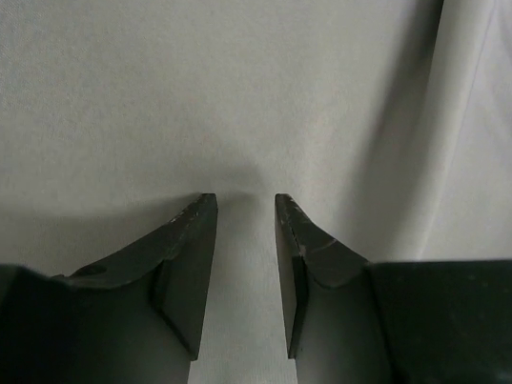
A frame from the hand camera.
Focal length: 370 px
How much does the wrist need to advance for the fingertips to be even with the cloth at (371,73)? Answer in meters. 0.077 m more.
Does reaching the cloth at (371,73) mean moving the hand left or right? Going by the photo, right.
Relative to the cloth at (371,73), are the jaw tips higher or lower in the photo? The jaw tips are lower in the photo.
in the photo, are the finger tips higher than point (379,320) Yes.
